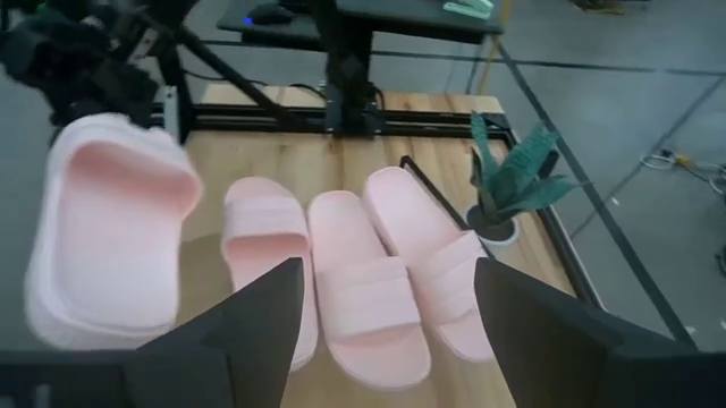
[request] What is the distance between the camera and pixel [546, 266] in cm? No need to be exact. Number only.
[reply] 66
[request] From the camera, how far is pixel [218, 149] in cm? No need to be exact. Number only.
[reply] 79
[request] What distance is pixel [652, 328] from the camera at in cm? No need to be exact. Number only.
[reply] 156
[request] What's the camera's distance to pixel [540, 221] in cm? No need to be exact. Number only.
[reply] 73
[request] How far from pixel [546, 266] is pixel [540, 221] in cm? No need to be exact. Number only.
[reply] 11
